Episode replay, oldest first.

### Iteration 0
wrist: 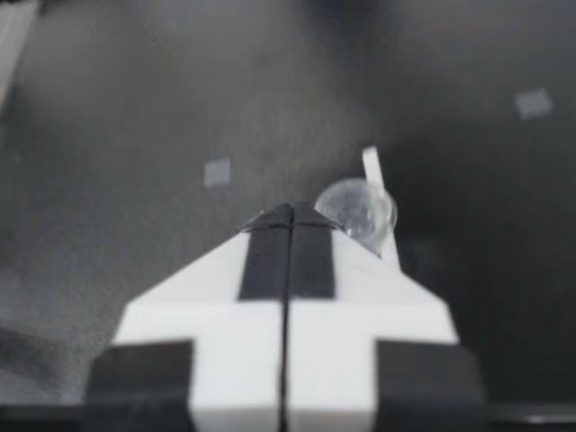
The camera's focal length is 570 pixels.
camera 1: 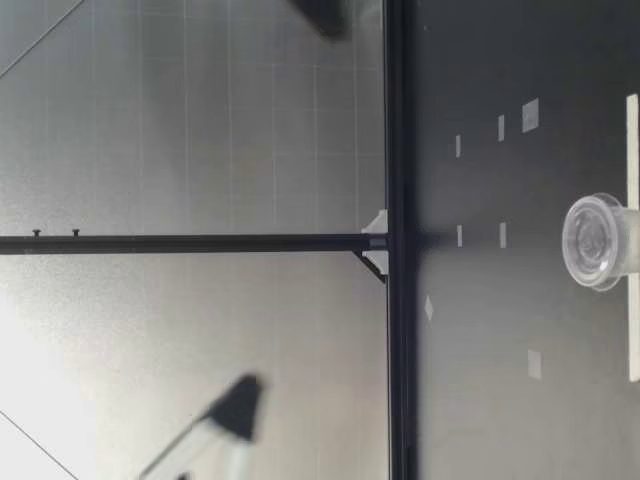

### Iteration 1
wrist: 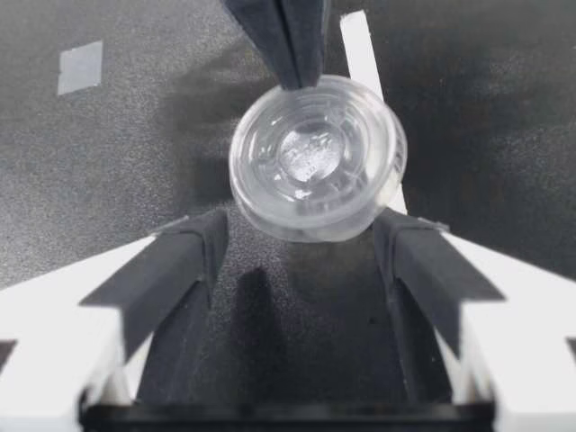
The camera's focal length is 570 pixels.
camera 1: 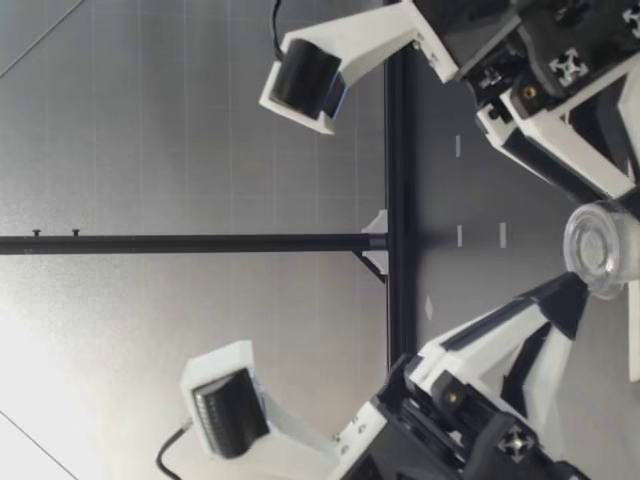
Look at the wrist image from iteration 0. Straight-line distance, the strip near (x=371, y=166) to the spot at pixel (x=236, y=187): 9.1 cm.
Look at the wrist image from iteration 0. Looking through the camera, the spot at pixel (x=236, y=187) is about 38.6 cm away.
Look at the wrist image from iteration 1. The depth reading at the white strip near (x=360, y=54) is 18.6 cm.
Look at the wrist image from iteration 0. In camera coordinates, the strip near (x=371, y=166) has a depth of 36.5 cm.
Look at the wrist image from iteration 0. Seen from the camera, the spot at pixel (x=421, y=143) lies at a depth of 36.5 cm.
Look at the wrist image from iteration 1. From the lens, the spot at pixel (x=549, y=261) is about 14.7 cm away.
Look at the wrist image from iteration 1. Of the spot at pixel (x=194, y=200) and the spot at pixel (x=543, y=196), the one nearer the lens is the spot at pixel (x=543, y=196).
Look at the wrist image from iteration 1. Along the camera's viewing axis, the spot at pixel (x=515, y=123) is 16.4 cm out.
